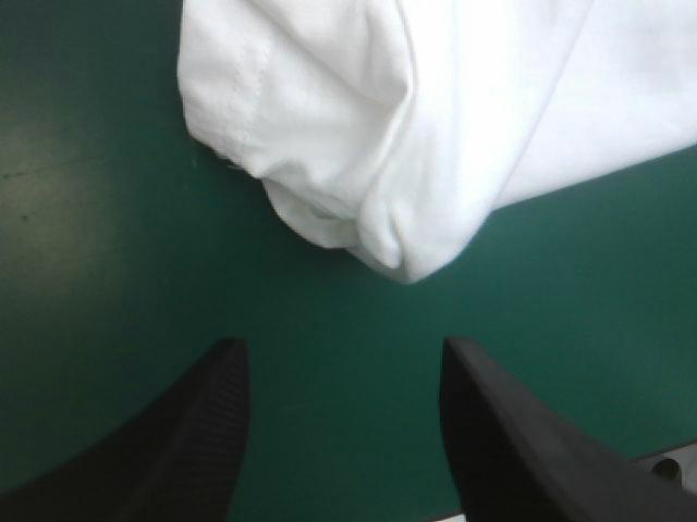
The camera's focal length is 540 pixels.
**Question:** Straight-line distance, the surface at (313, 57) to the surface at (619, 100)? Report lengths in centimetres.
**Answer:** 10 cm

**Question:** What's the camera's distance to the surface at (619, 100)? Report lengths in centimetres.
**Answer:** 18 cm

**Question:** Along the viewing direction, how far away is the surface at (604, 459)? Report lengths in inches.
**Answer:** 3 in

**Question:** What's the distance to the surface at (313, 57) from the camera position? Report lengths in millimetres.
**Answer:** 141 mm

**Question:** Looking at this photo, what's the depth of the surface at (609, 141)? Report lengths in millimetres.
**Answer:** 181 mm

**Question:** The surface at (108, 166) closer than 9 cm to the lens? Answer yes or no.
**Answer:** No

